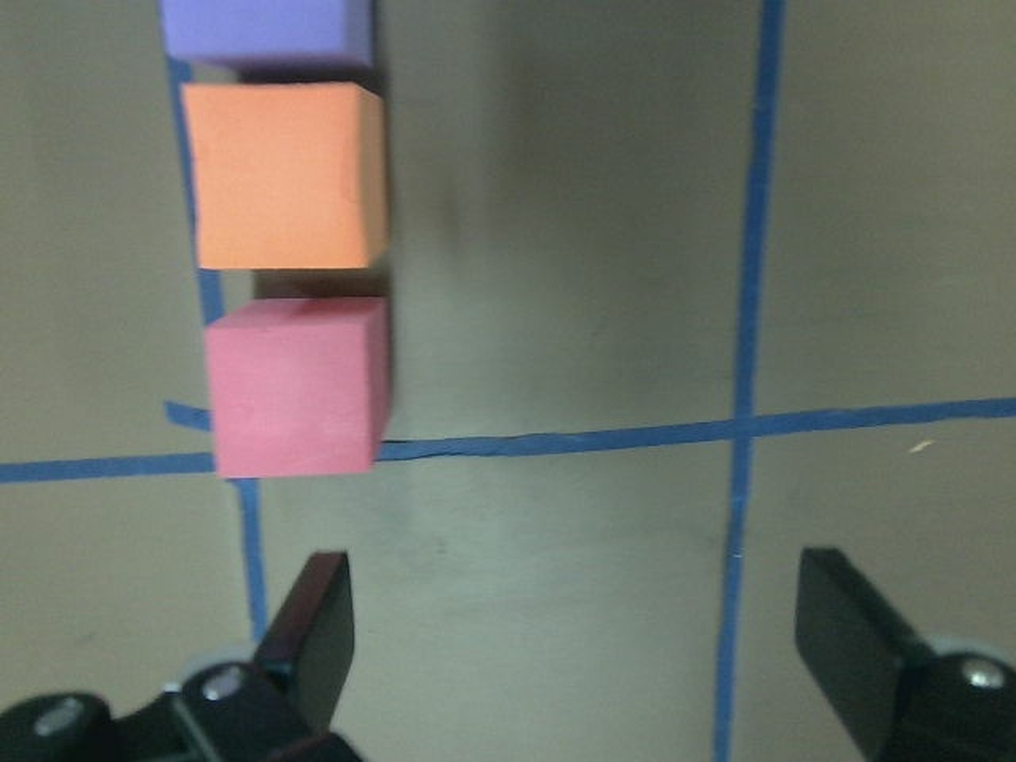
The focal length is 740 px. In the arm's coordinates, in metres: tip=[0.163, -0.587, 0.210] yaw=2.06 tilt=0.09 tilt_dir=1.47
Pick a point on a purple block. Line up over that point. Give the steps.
Purple block: at (245, 35)
Where the gripper would land: (523, 361)
Gap right in the image: about -0.091 m
Gap up in the image: about 0.124 m
Image right, in the arm's axes = (cos(yaw), sin(yaw)) = (cos(2.06), sin(2.06)) = (-0.470, 0.883)
Image up, in the arm's axes = (-sin(yaw), cos(yaw)) = (-0.883, -0.470)
Move = gap right * image right + gap up * image up = -0.091 * (-0.470, 0.883) + 0.124 * (-0.883, -0.470) = (-0.067, -0.139) m
New position = tip + move = (0.163, -0.587) + (-0.067, -0.139) = (0.096, -0.726) m
Length of the move = sqrt((-0.067)^2 + (-0.139)^2) = 0.154 m
Already lined up (within 0.02 m)? 0.154 >= 0.02, so no
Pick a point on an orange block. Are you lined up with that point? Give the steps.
Orange block: at (291, 191)
Where the gripper would land: (523, 361)
Gap right in the image: about -0.083 m
Gap up in the image: about 0.076 m
Image right, in the arm's axes = (cos(yaw), sin(yaw)) = (cos(2.06), sin(2.06)) = (-0.470, 0.883)
Image up, in the arm's axes = (-sin(yaw), cos(yaw)) = (-0.883, -0.470)
Move = gap right * image right + gap up * image up = -0.083 * (-0.470, 0.883) + 0.076 * (-0.883, -0.470) = (-0.028, -0.109) m
New position = tip + move = (0.163, -0.587) + (-0.028, -0.109) = (0.135, -0.696) m
Length of the move = sqrt((-0.028)^2 + (-0.109)^2) = 0.113 m
Lined up (within 0.02 m)? 0.113 >= 0.02, so no
